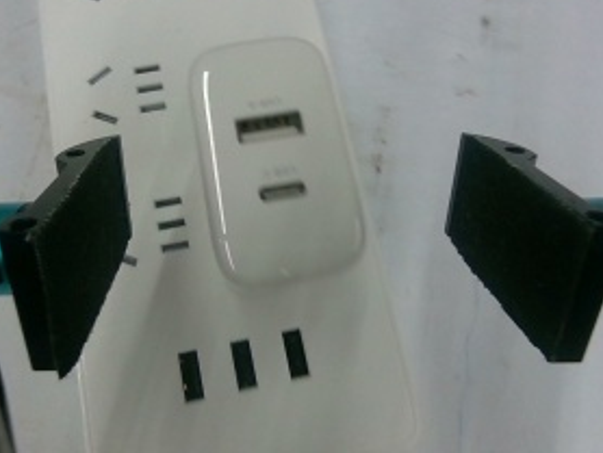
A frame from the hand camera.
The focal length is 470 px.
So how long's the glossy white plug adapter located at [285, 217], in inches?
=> 2.8 in
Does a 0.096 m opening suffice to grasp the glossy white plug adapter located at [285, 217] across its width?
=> yes
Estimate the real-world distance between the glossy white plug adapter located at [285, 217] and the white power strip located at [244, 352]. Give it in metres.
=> 0.038 m
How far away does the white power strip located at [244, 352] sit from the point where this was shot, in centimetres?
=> 12.4 cm
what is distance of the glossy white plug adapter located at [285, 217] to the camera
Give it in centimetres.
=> 13.3 cm
